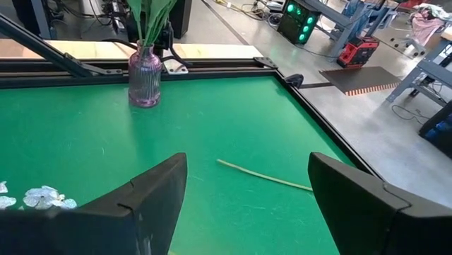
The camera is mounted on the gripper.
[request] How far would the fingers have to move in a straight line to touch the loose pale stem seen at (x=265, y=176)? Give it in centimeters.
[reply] Straight-line range from the fingertips to the loose pale stem seen at (x=265, y=176): 33.0 centimetres.
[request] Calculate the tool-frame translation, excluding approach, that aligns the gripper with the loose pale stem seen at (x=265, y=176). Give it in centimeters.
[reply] To line the gripper up with the loose pale stem seen at (x=265, y=176) in its own frame, it should move 6.3 centimetres right and 18.0 centimetres down.
